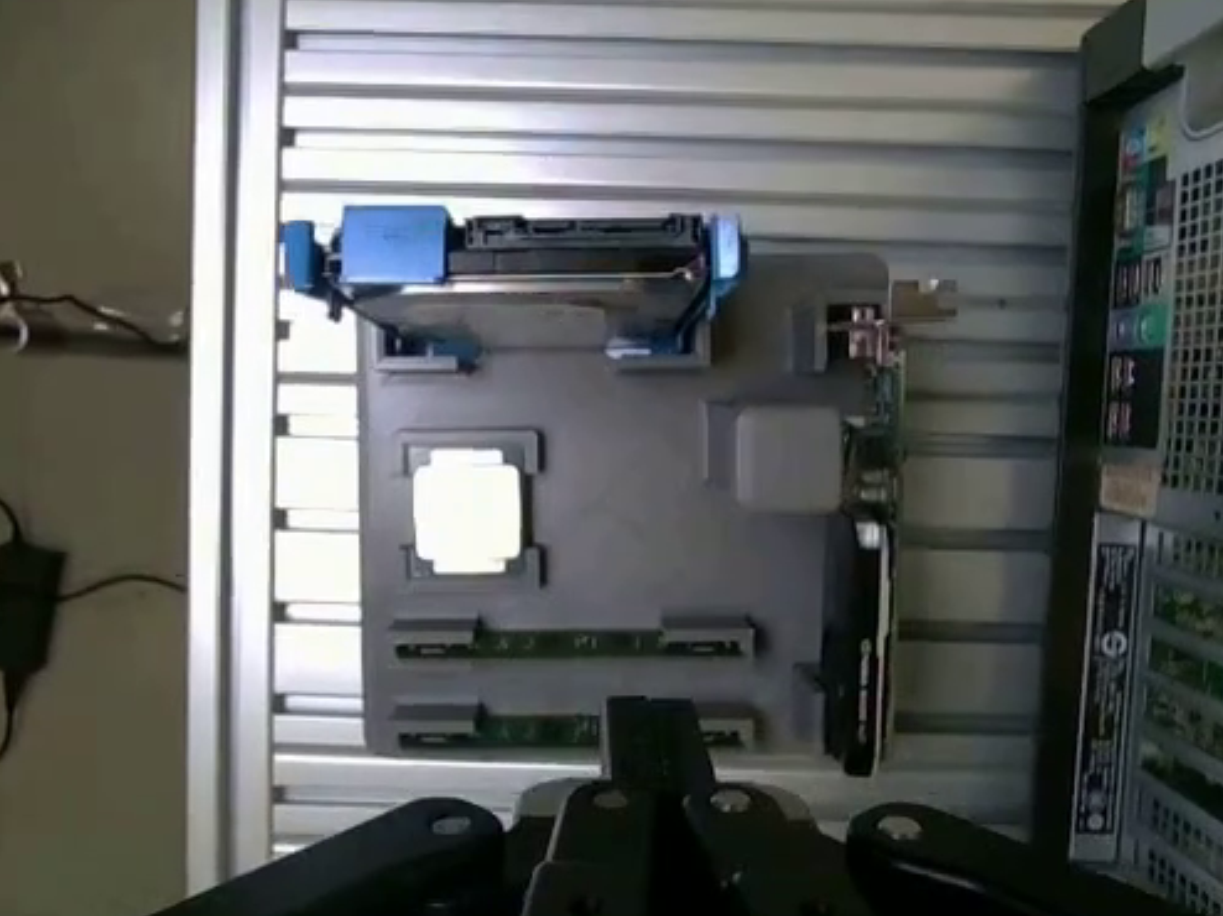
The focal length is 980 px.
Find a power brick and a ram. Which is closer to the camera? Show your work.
Power brick: pixel (23, 600), depth ~ 127.1 cm
Ram: pixel (565, 642), depth ~ 39.9 cm
Depths: 39.9 < 127.1
Closer: ram
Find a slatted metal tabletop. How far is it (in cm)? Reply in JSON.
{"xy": [644, 45], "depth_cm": 40.3}
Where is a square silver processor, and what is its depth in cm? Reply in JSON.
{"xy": [466, 511], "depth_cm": 38.8}
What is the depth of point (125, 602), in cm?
128.1
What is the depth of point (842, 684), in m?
0.339
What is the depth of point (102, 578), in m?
1.280
